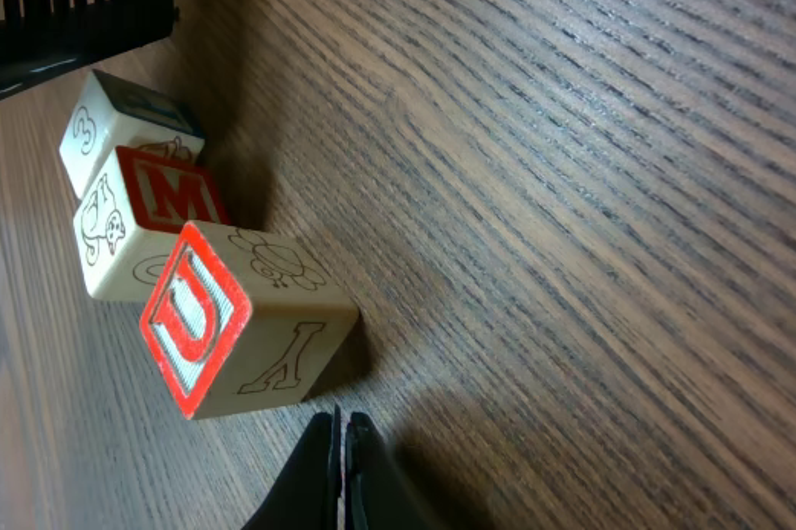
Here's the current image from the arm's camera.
how much left or right till im lined up with the cat cube located at (148, 194)
a: right 50 millimetres b: left 50 millimetres
-> b
From the tips of the fingers, how far forward along the approach axis is the cat cube located at (148, 194)?
a: 49 millimetres b: 69 millimetres
-> a
